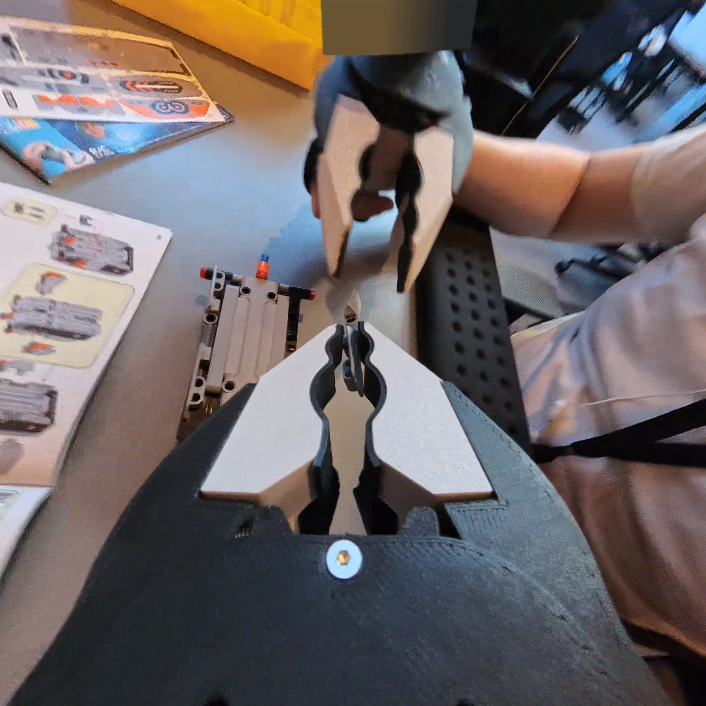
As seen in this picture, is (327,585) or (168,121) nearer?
(327,585)

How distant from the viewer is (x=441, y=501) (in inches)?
2.48

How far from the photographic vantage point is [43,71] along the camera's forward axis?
250 mm

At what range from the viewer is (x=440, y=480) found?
0.067 meters

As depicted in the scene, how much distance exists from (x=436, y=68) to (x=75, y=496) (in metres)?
0.313

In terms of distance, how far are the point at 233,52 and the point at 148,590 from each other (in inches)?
20.23

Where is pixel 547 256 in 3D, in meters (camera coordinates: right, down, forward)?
(1.199, -0.592, 1.824)

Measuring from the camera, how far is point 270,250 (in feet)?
0.849

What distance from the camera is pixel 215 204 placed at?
25.9 cm

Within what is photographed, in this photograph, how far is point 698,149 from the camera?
259mm

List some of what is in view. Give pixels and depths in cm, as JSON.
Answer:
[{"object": "worktop", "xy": [236, 198], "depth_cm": 27.0}, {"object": "open booklet", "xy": [76, 305], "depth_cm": 18.6}]

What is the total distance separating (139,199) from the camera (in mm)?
235

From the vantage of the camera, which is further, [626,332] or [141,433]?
[626,332]

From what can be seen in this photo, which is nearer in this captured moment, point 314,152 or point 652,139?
point 314,152

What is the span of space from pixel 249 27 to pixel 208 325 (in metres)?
0.385

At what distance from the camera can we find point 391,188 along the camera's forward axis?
23.7 cm

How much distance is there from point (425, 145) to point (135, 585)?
0.216 m

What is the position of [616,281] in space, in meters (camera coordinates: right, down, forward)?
(1.521, -0.415, 1.710)
